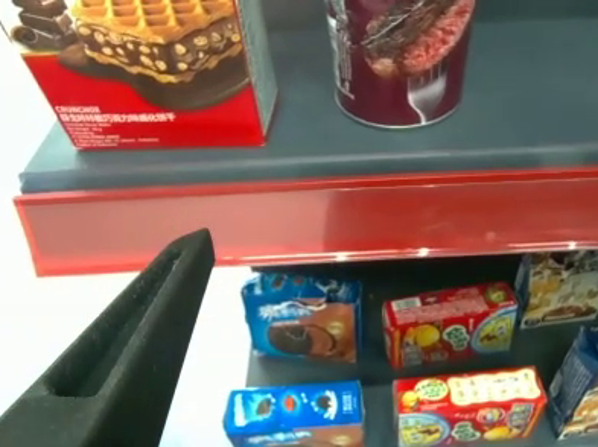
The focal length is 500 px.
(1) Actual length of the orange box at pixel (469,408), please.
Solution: 14.3 cm
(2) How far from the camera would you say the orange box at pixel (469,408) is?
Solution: 47.3 cm
